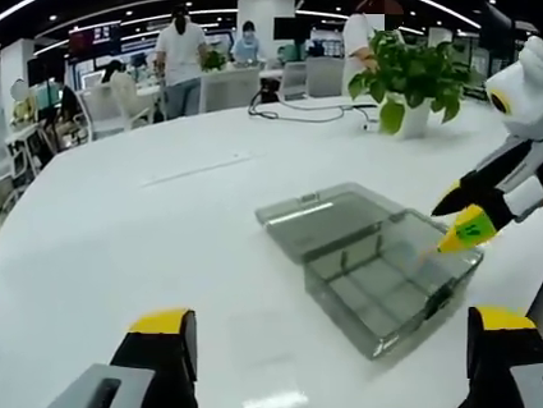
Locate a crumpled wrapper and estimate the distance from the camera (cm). Not found.
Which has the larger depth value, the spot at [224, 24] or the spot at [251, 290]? spot at [224, 24]
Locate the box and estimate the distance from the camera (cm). [336, 311], 22 centimetres
